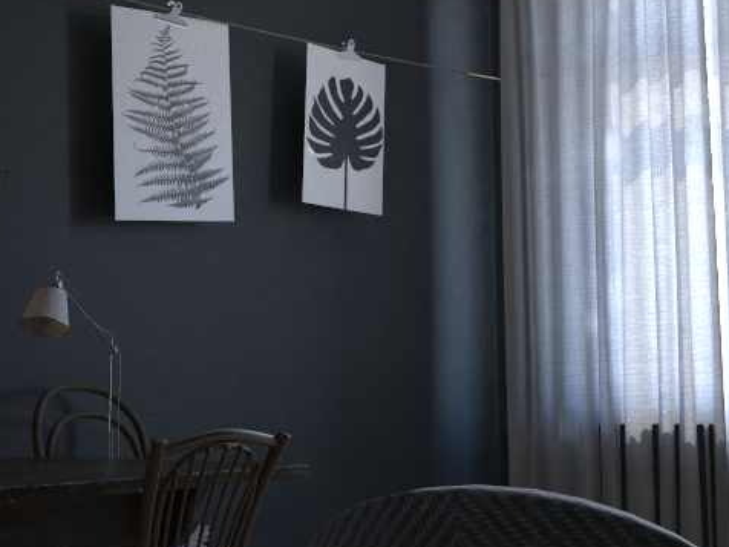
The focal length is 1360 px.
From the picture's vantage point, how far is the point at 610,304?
5.06 meters

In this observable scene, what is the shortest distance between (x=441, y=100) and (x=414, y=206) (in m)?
0.48

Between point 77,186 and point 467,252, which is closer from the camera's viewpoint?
point 77,186

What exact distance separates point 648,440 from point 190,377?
5.47 feet

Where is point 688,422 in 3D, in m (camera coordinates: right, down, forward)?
(1.14, 0.52, 4.74)

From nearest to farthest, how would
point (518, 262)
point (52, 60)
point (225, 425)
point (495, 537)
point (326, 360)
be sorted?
point (495, 537)
point (52, 60)
point (225, 425)
point (326, 360)
point (518, 262)

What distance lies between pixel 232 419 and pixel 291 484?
1.16 feet

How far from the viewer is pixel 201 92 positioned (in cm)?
441

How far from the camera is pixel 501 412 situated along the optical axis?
556cm

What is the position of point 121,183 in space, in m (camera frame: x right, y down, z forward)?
(-0.73, -0.28, 4.17)

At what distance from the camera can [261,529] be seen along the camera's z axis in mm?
4623

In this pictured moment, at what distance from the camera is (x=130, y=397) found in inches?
168

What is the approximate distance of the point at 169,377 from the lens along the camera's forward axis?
172 inches

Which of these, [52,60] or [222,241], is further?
[222,241]

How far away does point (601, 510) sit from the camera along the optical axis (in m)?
0.98

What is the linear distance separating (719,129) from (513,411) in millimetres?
1366

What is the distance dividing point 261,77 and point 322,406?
3.85 feet

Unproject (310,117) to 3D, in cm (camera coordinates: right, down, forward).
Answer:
(-19, -55, 475)

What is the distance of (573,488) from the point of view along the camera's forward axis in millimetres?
5136

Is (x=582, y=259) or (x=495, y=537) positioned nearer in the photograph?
(x=495, y=537)

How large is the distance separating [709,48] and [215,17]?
176 cm

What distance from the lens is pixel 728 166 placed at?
4651 millimetres

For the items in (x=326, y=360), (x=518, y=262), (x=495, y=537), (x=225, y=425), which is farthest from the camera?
(x=518, y=262)
